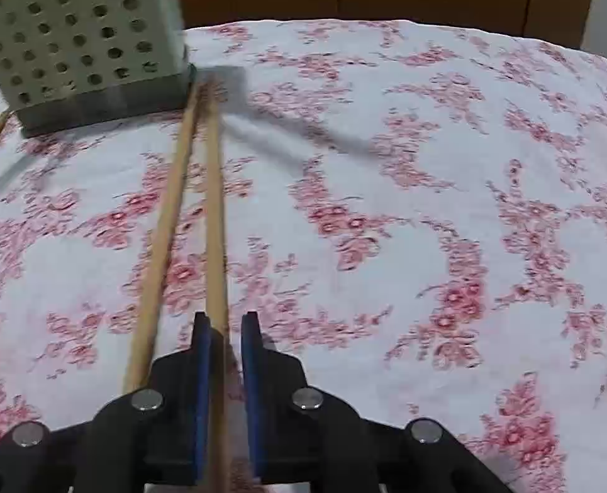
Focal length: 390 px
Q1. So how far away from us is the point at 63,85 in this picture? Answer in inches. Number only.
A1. 7.5

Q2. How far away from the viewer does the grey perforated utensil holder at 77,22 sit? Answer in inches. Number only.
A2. 6.3

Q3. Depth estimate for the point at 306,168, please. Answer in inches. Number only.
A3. 7.4

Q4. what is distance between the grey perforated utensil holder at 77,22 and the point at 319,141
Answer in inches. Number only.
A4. 6.0

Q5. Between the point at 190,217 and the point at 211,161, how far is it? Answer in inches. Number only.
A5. 1.5

